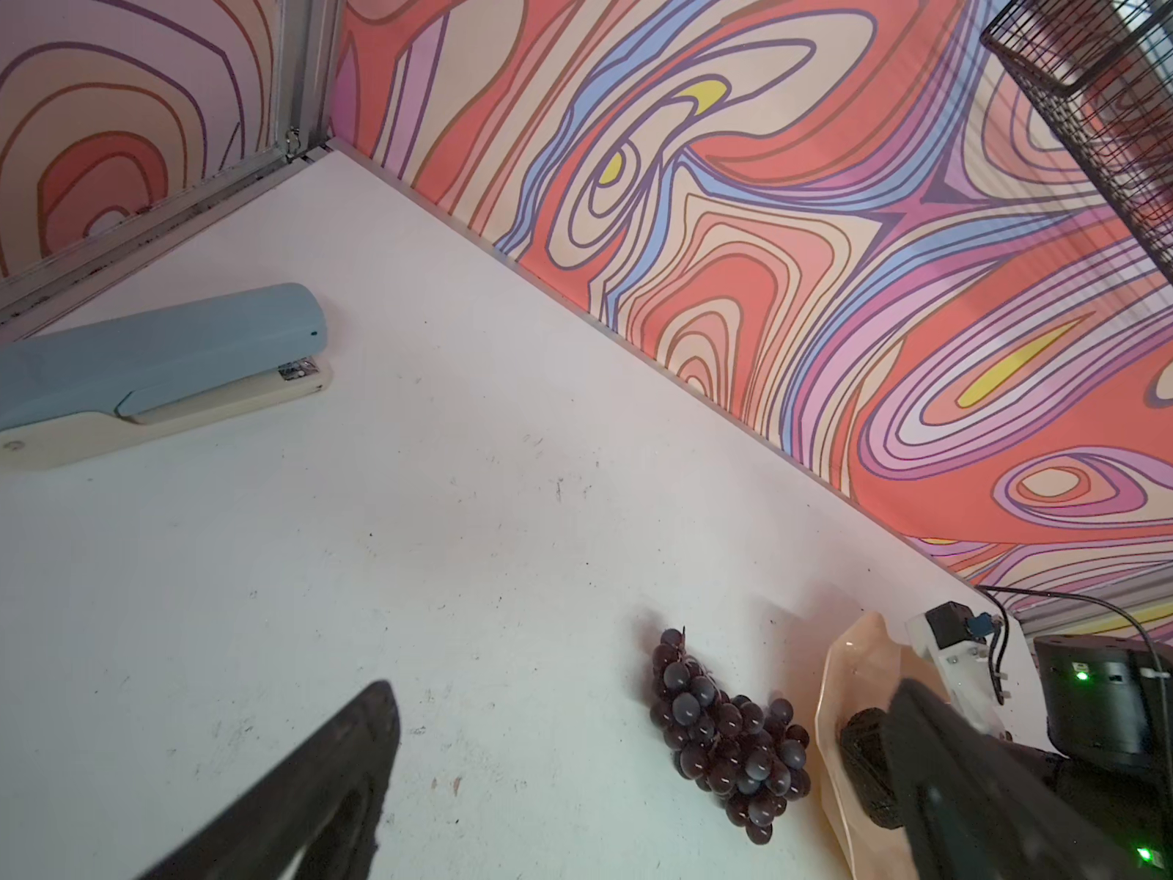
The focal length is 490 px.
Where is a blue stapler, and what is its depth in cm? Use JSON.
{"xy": [70, 395], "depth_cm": 22.4}
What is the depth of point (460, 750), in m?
0.283
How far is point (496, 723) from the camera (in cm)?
30.1
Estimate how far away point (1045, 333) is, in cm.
53.2
